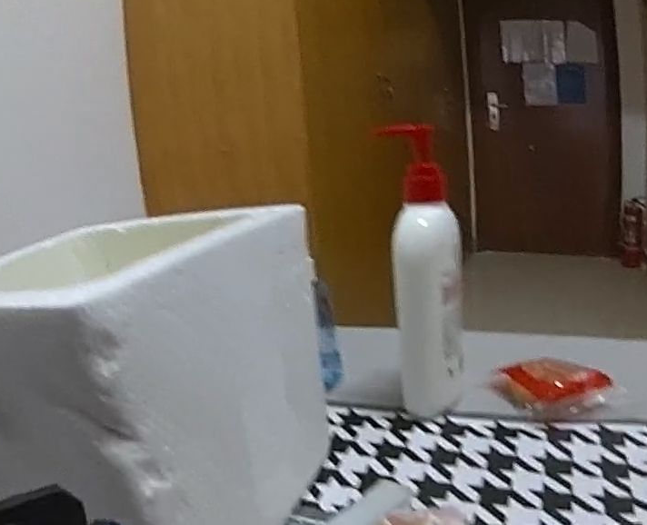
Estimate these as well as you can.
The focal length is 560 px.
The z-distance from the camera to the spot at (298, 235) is 0.30 meters.
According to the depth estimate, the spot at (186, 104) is 1.58 meters from the camera.
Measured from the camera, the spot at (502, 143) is 3.63 meters away.
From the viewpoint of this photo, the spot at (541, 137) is 3.51 meters away.
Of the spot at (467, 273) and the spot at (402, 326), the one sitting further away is the spot at (467, 273).
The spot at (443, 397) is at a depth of 0.37 meters.
